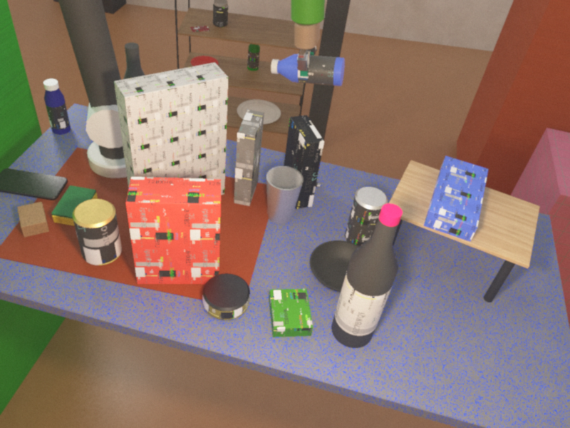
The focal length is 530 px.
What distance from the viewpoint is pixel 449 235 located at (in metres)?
0.98

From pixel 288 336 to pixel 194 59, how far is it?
7.174 feet

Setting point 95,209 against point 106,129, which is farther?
point 106,129

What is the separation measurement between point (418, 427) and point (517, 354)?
2.977ft

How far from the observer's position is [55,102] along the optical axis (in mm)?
1222

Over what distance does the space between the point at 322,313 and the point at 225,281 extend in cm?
18.9

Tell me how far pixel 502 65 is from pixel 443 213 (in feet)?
5.41

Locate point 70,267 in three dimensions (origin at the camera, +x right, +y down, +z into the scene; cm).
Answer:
(-40.3, 10.0, 99.9)

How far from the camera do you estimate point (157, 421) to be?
167.9 centimetres

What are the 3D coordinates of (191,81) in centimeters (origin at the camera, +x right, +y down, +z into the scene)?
(-16.9, -23.9, 95.9)

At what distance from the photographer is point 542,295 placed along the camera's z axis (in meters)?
1.07

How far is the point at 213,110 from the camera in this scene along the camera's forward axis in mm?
1019

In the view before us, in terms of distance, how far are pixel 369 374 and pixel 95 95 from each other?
75.1 cm

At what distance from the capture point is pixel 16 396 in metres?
1.69

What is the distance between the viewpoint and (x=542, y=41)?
6.390 ft

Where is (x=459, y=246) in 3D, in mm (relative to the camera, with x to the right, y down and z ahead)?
(379, 70, 1148)

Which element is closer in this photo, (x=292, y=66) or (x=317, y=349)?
(x=317, y=349)

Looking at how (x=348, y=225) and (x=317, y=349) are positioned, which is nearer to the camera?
(x=317, y=349)

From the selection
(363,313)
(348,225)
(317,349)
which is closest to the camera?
(363,313)

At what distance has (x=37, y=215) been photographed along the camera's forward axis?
1046 millimetres

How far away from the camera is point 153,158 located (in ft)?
3.34

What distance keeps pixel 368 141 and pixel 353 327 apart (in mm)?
2104

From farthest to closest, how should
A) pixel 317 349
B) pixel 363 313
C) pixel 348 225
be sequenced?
pixel 348 225 → pixel 317 349 → pixel 363 313
